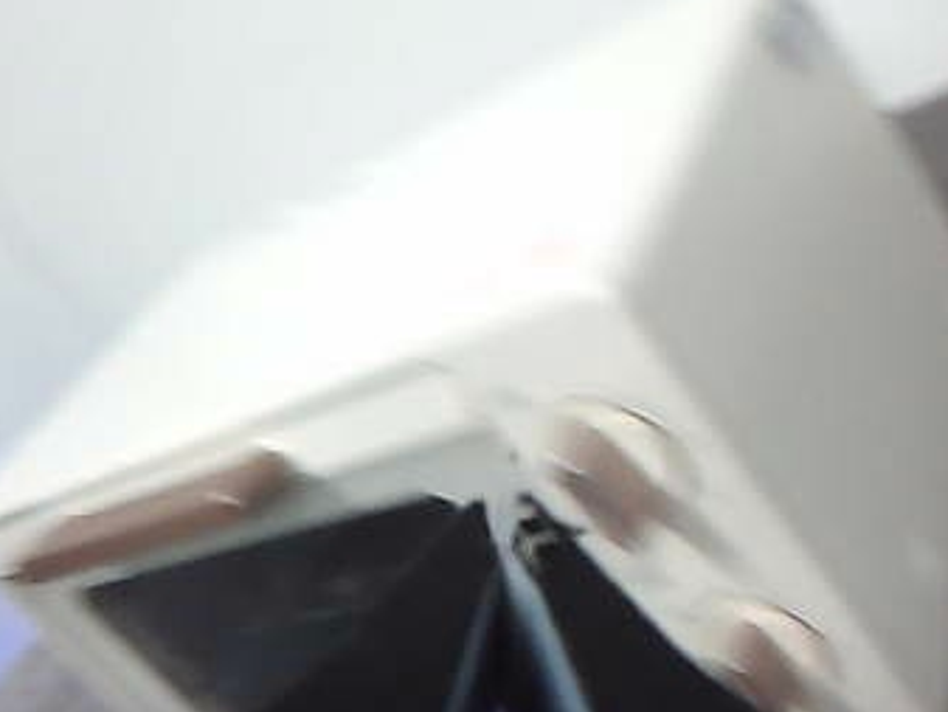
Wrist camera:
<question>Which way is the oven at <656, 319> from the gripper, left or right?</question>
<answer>right</answer>
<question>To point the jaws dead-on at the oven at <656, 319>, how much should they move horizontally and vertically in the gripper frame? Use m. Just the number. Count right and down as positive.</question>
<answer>0.038, 0.051</answer>
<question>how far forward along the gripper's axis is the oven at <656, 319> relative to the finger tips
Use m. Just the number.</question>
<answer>0.179</answer>
